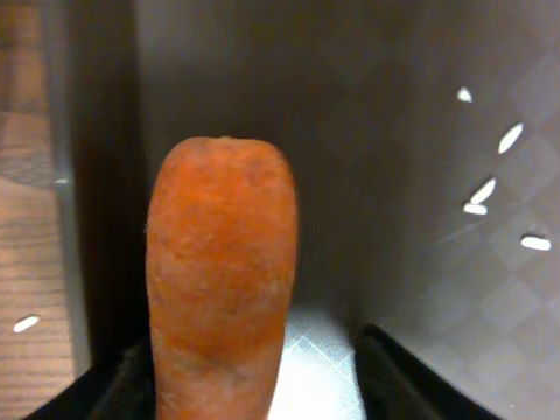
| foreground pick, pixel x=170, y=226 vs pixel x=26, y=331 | pixel x=170, y=226 |
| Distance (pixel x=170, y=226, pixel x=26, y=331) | 6.1 centimetres |
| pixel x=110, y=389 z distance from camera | 6.4 centimetres |
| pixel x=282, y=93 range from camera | 8.4 centimetres |
